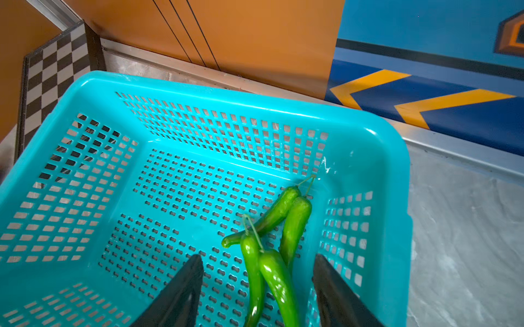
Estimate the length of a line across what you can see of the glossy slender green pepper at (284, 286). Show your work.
True span ≈ 2.0 cm
Endpoints: (272, 292), (292, 283)
Apparent span = √((292 − 272)² + (292 − 283)²) = 22 px
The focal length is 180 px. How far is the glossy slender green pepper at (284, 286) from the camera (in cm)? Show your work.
Distance from the camera = focal length × true span ÷ apparent span = 180 × 2.0 ÷ 22 = 16.4 cm
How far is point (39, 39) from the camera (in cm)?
41.7
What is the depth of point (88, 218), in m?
0.247
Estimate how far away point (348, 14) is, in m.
0.174
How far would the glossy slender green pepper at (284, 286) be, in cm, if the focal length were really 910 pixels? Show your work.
Distance from the camera = focal length × true span ÷ apparent span = 910 × 2.0 ÷ 22 = 82.7 cm
